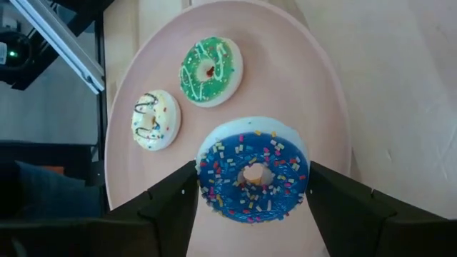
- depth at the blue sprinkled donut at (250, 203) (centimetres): 9.6
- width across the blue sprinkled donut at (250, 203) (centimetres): 4.3
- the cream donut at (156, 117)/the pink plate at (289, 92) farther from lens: cream donut
